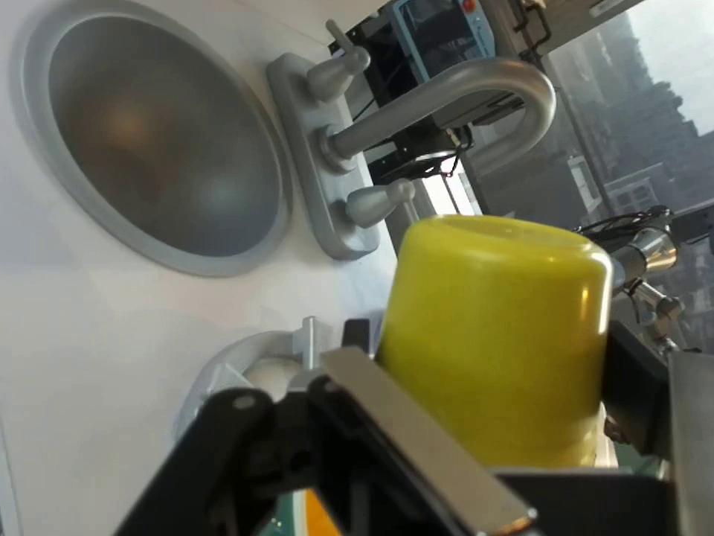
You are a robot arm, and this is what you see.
**Question:** For this image, determine the depth of the sink seen at (165,141). I need it in cm. Reply in plain English.
**Answer:** I'd estimate 31.5 centimeters.

**Question:** Which of the yellow cup seen at (499,334) or pixel (669,61) is the shorter distance from the camera? Reply in plain English.
**Answer:** It looks like the yellow cup seen at (499,334) is nearer.

**Question:** please estimate depth for the grey faucet seen at (440,97)
I need it in cm. Reply in plain English.
**Answer:** I'd say 34.7 centimeters.

**Question:** So how far away from us is pixel (686,225) in this picture in cm? Reply in plain English.
**Answer:** Close to 152.8 centimeters.

**Question:** How far is the yellow cup seen at (499,334) to the sink seen at (165,141) in cm? Reply in plain English.
**Answer:** My estimate is 25.6 centimeters.

**Question:** In this image, which is closer: pixel (702,503) or pixel (195,155)? Reply in plain English.
**Answer:** I'd say pixel (702,503).

**Question:** What's the distance between the grey faucet seen at (440,97) and pixel (686,225) in cm? Reply in plain English.
**Answer:** About 148.0 centimeters apart.

